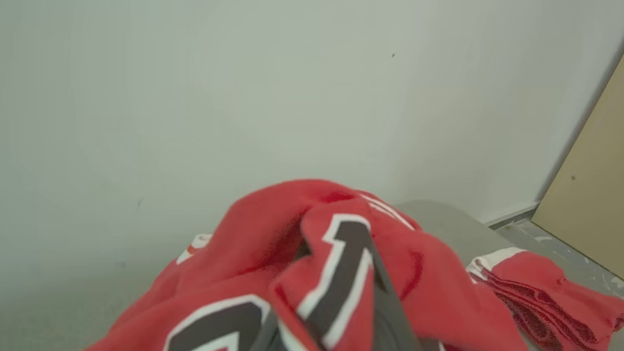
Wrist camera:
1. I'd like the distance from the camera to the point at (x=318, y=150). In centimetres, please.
59.5 centimetres.
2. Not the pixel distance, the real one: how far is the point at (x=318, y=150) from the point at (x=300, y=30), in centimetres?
17.9 centimetres.
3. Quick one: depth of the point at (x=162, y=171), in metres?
0.473 metres.
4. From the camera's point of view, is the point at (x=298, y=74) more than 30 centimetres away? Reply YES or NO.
YES.
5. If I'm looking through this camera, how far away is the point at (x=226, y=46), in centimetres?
45.4 centimetres.
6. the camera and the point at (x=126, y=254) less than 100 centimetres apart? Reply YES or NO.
YES.
